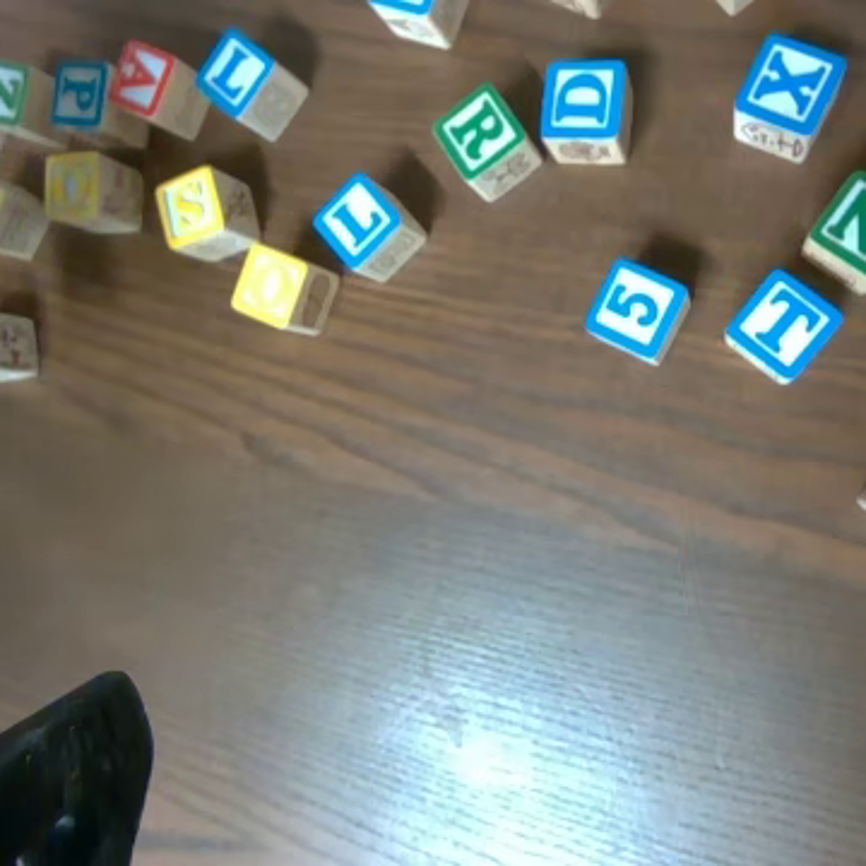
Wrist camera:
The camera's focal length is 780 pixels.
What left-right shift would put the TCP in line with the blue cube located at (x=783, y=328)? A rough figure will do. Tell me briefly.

Should be 4 inches to the right.

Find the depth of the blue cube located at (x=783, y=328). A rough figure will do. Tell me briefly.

I'd say 11 inches.

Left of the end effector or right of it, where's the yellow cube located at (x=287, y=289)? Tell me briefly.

left

